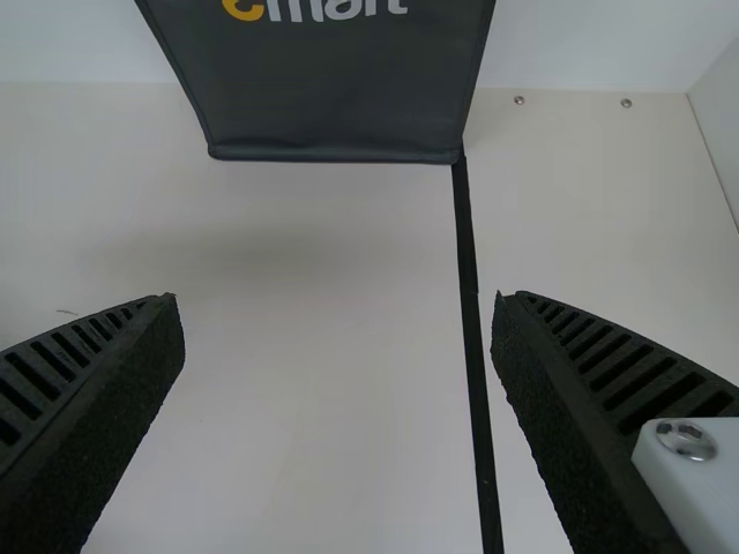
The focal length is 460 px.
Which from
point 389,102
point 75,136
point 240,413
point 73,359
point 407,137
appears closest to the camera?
point 73,359

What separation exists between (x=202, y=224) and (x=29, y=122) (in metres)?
0.282

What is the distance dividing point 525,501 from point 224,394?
28.7 centimetres

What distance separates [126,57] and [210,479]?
0.506 meters

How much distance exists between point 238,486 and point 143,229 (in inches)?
11.51

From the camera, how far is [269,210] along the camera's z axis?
0.511m

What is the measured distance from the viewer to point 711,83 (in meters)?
0.549

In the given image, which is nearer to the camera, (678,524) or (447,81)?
(678,524)

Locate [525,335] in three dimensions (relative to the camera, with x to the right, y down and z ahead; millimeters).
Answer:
(33, 12, 95)

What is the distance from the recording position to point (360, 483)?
39.5cm

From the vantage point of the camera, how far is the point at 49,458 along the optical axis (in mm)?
65

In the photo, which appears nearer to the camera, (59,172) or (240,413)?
(240,413)

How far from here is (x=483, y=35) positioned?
39.7cm

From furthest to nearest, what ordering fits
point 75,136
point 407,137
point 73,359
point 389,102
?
point 75,136, point 407,137, point 389,102, point 73,359

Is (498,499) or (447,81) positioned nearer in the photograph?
(498,499)

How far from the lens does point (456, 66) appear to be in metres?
0.426

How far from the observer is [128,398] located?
3.44 inches

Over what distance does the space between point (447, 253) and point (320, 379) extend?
189 millimetres

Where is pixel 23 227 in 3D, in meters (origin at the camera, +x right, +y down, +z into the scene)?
(-0.386, -0.054, 0.499)

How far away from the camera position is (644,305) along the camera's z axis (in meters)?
0.468

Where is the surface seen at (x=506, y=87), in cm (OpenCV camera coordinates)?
(17.9, -24.9, 59.3)

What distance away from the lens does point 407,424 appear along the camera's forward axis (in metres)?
0.416

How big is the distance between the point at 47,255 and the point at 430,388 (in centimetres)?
42.8
